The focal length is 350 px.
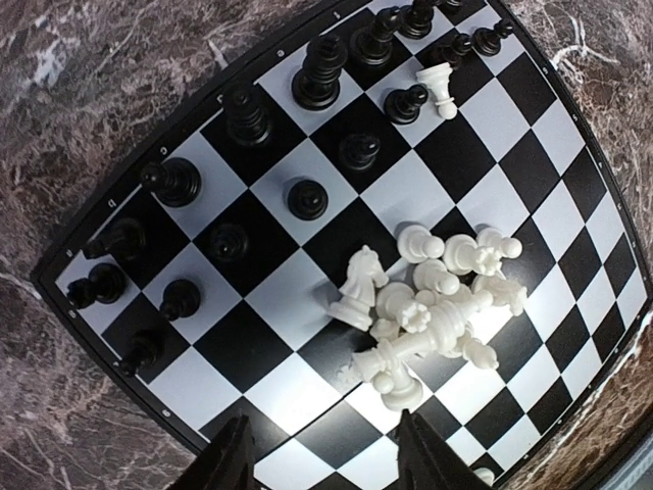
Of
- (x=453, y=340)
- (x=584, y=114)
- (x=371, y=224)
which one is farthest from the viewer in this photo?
(x=584, y=114)

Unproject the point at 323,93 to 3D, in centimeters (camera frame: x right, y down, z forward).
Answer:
(0.2, -5.9, 12.6)

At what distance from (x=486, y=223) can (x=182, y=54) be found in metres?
0.165

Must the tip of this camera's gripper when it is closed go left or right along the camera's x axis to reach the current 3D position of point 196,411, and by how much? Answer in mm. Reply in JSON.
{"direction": "left", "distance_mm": 58}

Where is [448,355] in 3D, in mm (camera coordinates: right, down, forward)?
(59, 49, 146)

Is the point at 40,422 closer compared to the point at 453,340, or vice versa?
the point at 453,340

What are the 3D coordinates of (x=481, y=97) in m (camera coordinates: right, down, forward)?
(0.078, -0.071, 0.144)

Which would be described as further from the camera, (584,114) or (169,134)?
(584,114)

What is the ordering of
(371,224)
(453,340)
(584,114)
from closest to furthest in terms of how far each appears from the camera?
(453,340)
(371,224)
(584,114)

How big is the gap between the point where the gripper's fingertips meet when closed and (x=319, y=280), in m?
0.065

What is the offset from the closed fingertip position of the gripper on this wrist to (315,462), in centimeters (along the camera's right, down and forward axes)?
(-0.3, 5.3, 5.9)

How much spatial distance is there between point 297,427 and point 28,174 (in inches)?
7.41

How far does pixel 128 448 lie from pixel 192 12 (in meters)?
0.237

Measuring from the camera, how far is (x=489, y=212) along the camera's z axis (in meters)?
0.149

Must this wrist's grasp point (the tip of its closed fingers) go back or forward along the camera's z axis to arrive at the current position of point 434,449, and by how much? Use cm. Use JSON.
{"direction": "back", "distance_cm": 2.6}

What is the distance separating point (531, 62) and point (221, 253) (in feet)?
0.599

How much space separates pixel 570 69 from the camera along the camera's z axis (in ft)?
0.547

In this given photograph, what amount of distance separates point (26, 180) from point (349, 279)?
0.567 ft

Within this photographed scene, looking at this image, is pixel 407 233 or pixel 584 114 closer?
pixel 407 233

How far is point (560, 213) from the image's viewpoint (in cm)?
15.4

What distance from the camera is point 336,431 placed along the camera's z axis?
151 mm

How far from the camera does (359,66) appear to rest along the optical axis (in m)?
0.136

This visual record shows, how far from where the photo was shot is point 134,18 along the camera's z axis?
0.137m

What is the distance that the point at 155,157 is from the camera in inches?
5.13

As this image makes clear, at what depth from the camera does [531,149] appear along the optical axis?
5.88 inches

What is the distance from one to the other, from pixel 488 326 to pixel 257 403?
0.115 meters

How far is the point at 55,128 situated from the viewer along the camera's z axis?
0.451 feet
